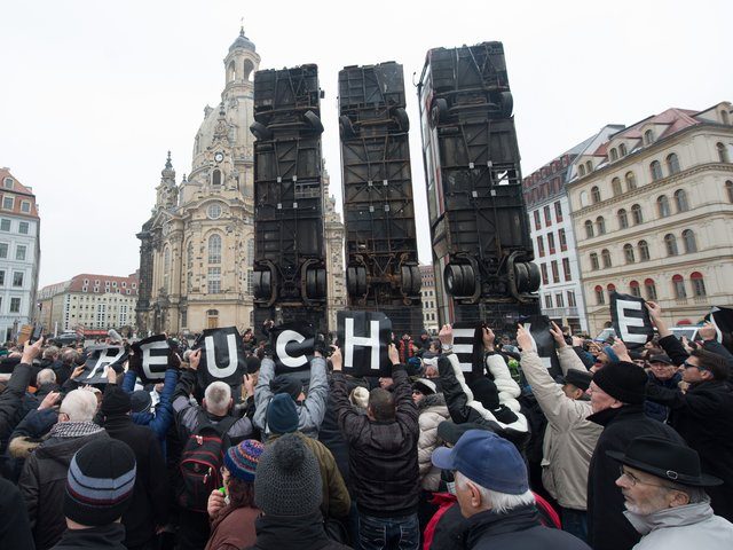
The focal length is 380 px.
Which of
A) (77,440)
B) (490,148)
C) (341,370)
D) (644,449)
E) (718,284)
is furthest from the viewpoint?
(718,284)

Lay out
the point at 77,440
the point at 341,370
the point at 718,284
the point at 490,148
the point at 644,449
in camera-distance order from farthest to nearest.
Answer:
the point at 718,284
the point at 490,148
the point at 341,370
the point at 77,440
the point at 644,449

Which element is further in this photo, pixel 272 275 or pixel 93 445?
pixel 272 275

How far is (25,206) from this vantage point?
43344 mm

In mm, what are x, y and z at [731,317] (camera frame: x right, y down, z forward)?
(5823, 686, 6133)

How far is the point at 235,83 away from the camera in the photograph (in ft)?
234

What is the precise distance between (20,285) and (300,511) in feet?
183

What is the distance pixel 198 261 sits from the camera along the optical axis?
54031mm

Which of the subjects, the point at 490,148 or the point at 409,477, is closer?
the point at 409,477

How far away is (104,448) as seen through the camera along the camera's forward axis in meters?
2.06

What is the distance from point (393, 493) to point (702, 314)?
1228 inches

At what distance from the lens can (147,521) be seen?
312cm

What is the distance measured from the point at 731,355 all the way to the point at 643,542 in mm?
5196

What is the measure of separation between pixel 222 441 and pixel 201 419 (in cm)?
34

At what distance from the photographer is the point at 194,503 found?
10.2 ft

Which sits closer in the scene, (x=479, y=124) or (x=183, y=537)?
(x=183, y=537)

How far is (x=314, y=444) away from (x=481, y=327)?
8.57 ft

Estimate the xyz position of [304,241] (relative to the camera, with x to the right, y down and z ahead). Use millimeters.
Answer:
(-2503, -1355, 15406)

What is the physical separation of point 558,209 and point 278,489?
3998cm

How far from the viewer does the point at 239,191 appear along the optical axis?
58.6m

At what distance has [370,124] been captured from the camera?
51.2 ft

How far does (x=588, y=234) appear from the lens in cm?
3366

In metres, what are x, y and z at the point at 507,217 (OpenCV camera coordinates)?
(5.13, -2.10, 13.94)
